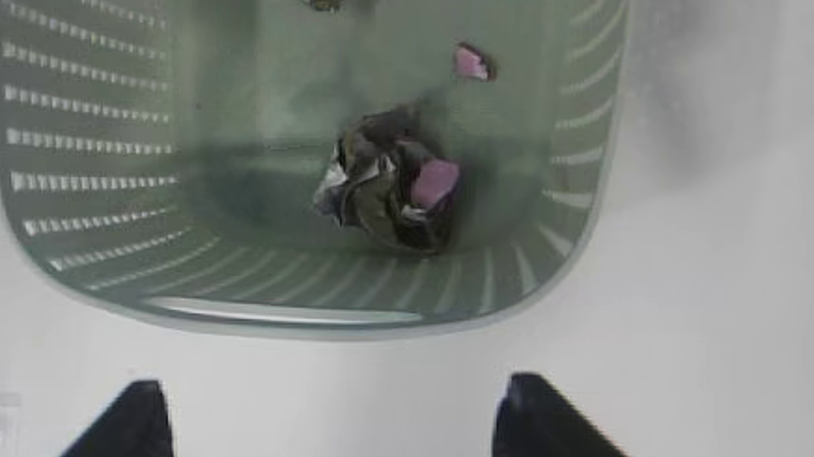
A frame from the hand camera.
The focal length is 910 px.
end effector tip to the basket at (x=314, y=58) distance - 199 millimeters
